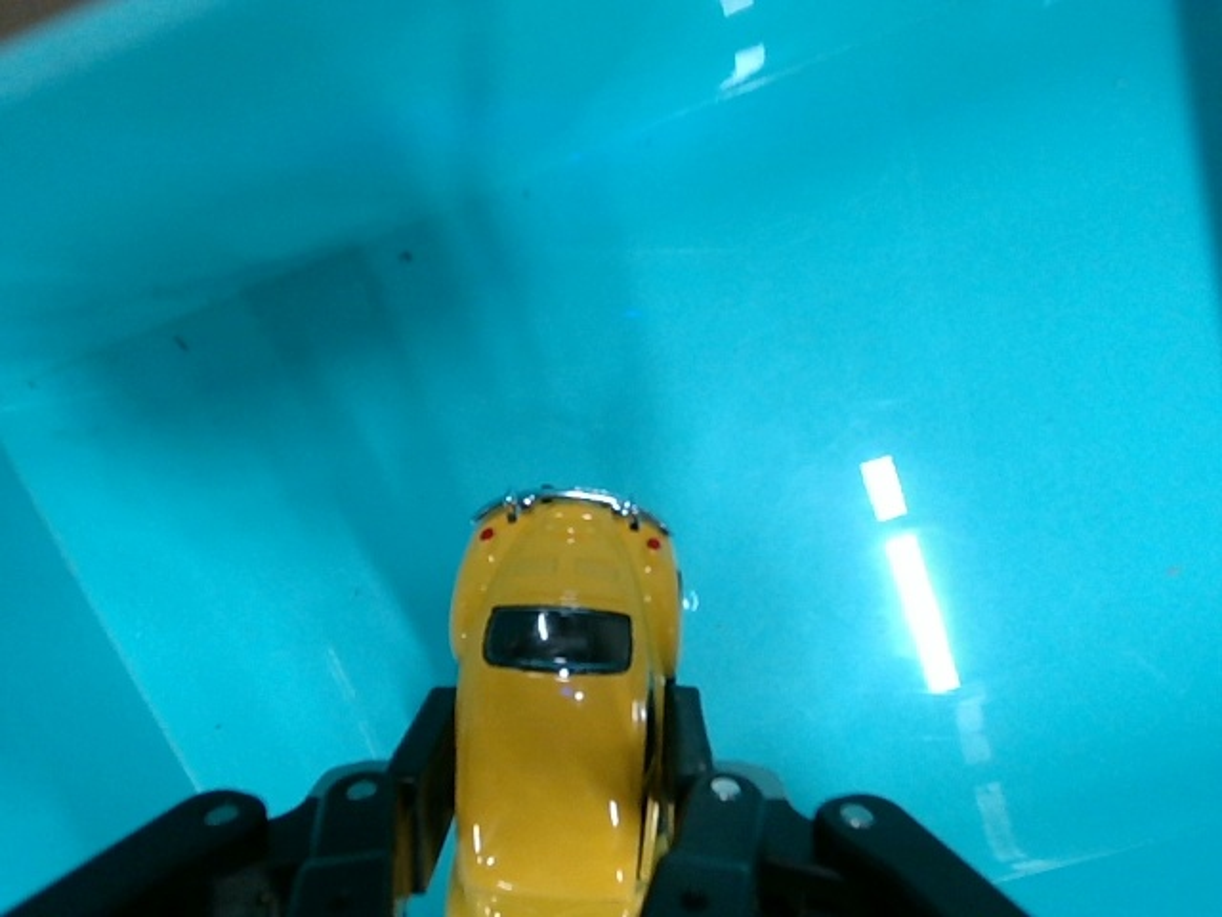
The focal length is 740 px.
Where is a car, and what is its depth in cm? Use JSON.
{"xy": [569, 591], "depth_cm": 13.6}
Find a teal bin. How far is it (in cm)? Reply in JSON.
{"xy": [842, 281], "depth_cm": 16.9}
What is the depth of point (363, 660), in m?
0.196
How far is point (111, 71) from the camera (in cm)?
7.6
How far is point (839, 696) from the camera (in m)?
0.194
